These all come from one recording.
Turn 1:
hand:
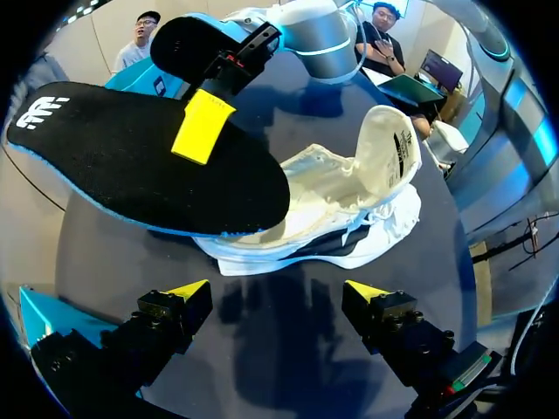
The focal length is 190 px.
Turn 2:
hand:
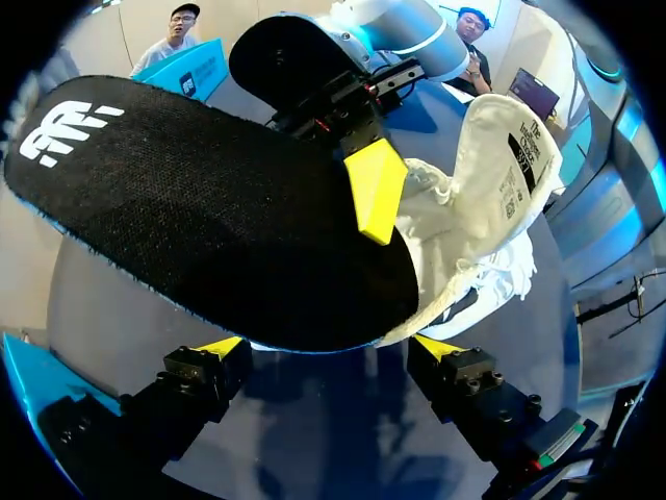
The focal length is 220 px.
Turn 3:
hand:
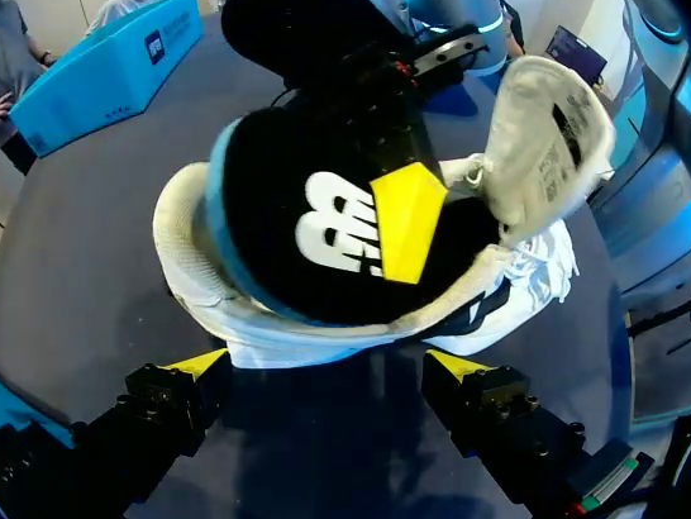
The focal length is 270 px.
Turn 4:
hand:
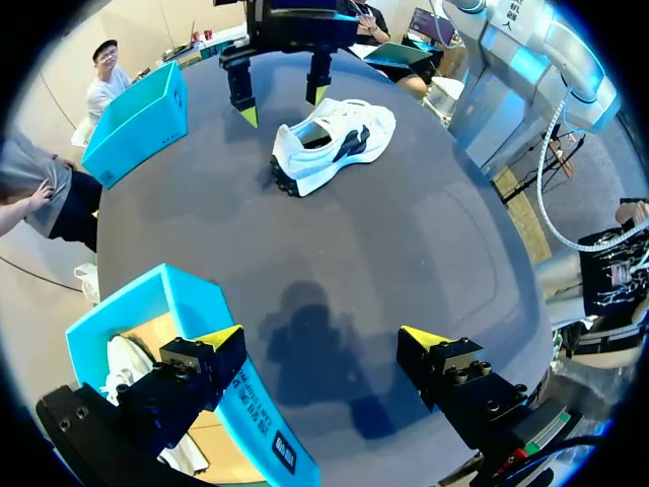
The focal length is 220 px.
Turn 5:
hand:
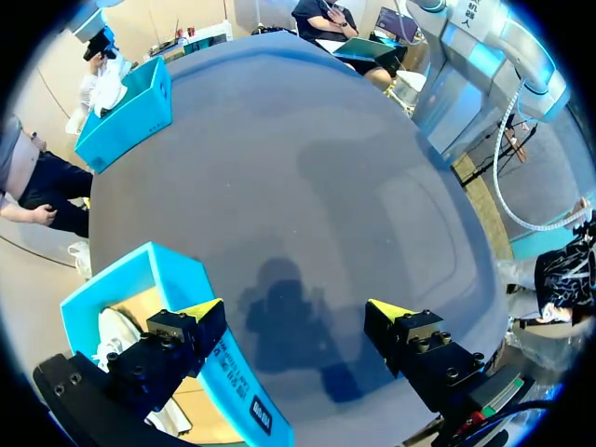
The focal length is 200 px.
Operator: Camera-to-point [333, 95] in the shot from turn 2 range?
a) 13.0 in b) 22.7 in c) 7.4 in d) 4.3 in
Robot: d)
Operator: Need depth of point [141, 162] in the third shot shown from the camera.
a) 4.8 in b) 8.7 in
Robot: b)
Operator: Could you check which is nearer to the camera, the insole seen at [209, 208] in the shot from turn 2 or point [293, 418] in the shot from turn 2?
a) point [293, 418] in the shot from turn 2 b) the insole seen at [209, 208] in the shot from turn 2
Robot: b)
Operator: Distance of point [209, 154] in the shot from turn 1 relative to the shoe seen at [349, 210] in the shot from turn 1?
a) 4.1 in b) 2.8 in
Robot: a)
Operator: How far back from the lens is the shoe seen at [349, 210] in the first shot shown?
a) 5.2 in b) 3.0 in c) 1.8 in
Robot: a)
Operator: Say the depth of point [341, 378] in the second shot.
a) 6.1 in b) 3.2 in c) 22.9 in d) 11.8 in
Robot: a)
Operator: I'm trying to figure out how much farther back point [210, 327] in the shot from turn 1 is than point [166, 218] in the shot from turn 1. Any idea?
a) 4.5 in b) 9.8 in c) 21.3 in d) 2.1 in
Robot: a)
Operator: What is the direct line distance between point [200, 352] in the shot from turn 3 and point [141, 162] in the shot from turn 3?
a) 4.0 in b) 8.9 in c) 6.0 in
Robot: b)
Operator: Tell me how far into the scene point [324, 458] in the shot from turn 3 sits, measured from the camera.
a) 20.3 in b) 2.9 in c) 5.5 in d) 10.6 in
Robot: c)
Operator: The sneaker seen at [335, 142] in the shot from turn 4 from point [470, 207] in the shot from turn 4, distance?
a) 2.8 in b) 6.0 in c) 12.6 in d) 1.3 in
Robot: c)
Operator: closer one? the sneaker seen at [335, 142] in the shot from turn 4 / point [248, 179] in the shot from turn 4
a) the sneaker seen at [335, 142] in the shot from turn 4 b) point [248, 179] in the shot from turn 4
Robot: a)
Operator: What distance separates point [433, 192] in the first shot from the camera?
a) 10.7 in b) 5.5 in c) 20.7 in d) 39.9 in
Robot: a)
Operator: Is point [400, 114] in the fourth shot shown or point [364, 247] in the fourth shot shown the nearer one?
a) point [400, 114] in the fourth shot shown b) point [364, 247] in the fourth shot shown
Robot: b)
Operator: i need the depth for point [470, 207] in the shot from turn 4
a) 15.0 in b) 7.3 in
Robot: a)
